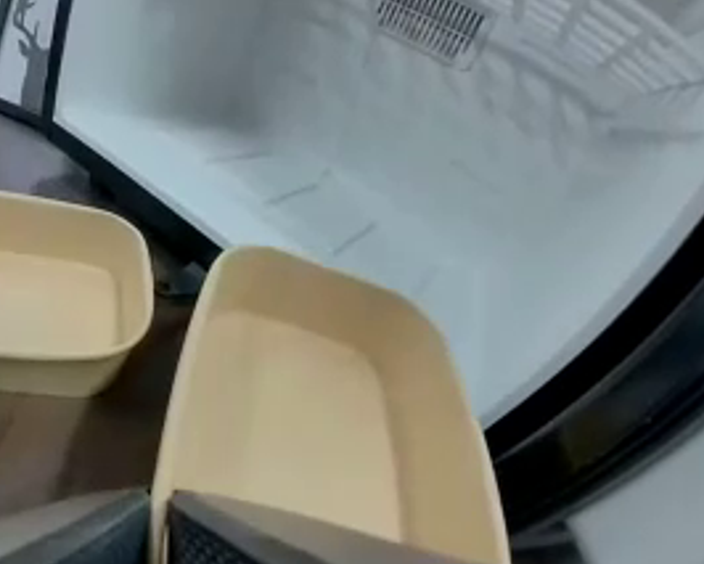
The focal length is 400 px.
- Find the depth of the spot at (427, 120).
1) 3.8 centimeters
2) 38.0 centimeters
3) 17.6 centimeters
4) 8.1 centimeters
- 2
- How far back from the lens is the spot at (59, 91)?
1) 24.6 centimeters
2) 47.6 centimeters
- 1
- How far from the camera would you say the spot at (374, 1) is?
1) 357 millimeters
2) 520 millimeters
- 1
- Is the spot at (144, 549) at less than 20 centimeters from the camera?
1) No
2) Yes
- 2
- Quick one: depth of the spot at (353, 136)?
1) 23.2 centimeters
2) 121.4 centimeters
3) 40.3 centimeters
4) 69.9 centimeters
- 3
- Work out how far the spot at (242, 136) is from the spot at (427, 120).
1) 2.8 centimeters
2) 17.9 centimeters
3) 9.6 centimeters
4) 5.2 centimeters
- 2
